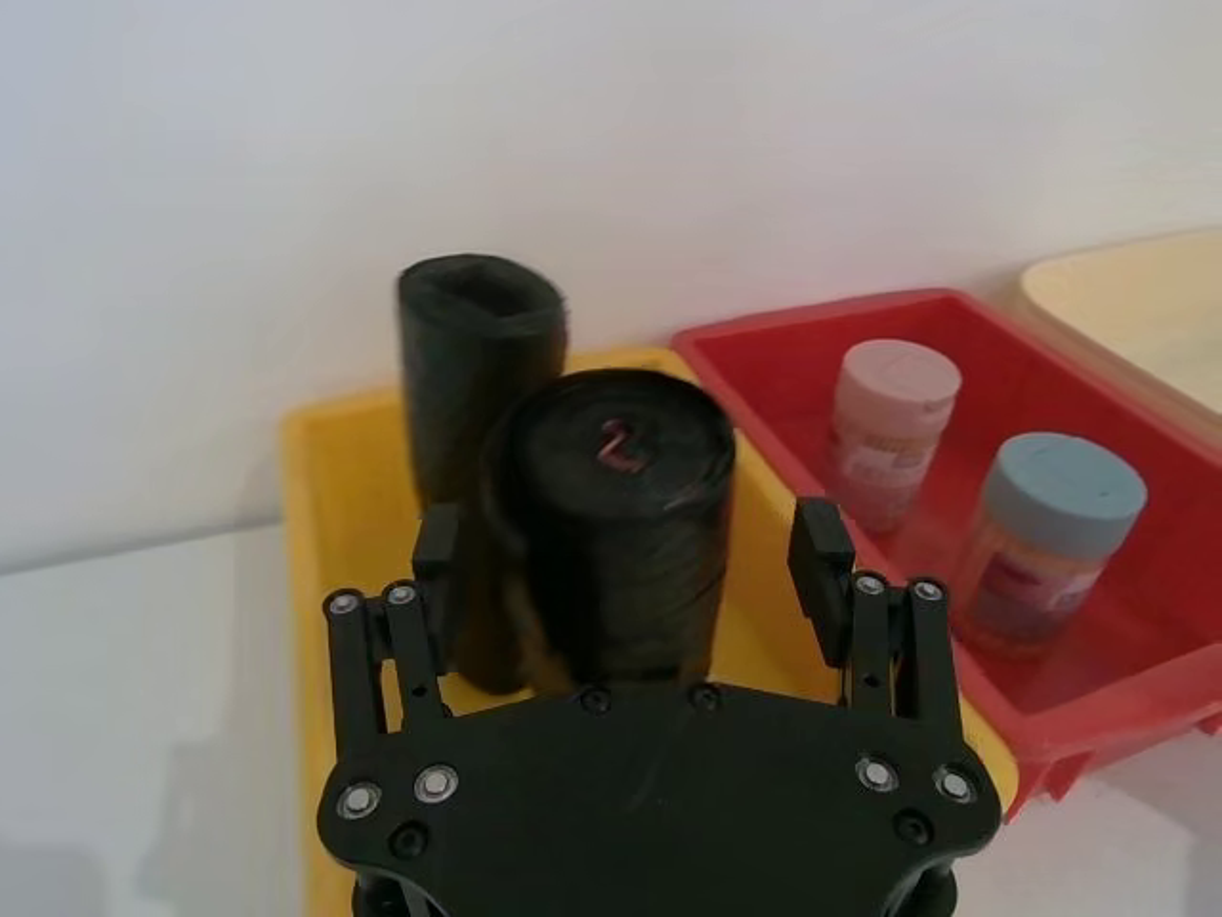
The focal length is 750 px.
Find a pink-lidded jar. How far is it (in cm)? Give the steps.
Position in the image: (898, 386)
Endpoints: (833, 418), (935, 450)
Span in pixels = √((935 − 833)² + (450 − 418)²) = 107 px
True span ≈ 4.7 cm
Depth = focal length × true span / span in pixels = 750 × 4.7 / 107 = 32.9 cm
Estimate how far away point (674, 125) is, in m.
0.311
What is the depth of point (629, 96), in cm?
29.7
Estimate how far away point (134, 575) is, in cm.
30.0
